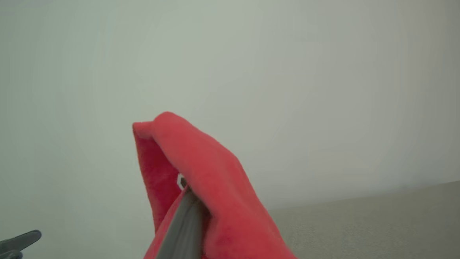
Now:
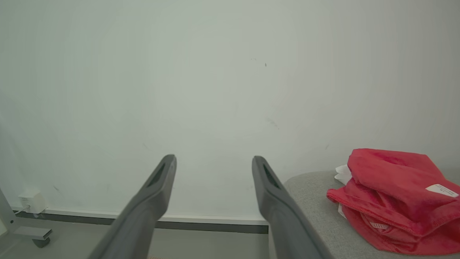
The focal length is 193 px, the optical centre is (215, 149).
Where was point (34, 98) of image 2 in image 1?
out of view
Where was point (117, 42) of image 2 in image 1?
[34, 107]
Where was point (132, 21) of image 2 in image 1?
[51, 88]
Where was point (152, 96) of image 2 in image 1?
[70, 157]
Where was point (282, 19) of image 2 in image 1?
[191, 96]
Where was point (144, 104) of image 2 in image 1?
[62, 165]
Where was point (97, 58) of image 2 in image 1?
[11, 120]
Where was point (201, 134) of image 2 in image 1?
[122, 192]
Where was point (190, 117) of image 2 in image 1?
[111, 177]
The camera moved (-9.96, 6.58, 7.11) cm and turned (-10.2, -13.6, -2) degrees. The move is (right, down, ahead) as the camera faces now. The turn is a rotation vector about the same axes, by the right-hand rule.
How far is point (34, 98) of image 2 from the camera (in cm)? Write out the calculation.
In image 1: out of view, so can't triangulate
Depth by eye ≈ 67.0 cm
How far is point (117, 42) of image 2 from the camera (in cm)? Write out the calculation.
In image 1: (34, 107)
Lens distortion: too large to triangulate
Depth by eye ≈ 55.4 cm
